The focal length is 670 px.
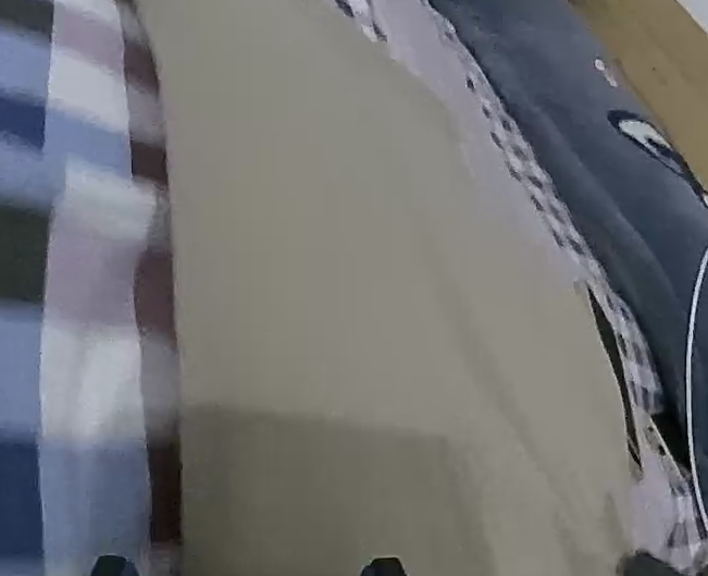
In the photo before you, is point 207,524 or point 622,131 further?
point 622,131

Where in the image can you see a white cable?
(690, 347)

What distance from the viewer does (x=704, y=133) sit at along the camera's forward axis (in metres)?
1.04

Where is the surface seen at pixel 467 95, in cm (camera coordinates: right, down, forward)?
(13.5, -22.4, 75.1)

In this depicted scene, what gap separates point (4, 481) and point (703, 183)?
1.15m

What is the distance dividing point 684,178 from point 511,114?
0.25 metres

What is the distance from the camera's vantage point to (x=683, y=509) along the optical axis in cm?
53.3

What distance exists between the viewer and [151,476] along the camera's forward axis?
0.13 meters

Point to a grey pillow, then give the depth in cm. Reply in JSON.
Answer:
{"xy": [638, 174], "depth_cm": 78.9}

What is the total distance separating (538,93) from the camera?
2.966 ft

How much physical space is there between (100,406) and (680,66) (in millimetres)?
1252

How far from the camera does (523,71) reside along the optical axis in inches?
36.74

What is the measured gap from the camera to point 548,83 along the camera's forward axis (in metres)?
0.91

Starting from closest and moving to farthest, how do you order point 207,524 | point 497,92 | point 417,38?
point 207,524 → point 417,38 → point 497,92

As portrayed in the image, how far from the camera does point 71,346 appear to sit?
123 millimetres

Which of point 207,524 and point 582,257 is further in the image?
point 582,257

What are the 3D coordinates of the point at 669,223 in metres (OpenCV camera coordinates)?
(0.377, -0.088, 0.738)

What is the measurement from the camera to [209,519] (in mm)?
133

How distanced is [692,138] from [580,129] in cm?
35.3
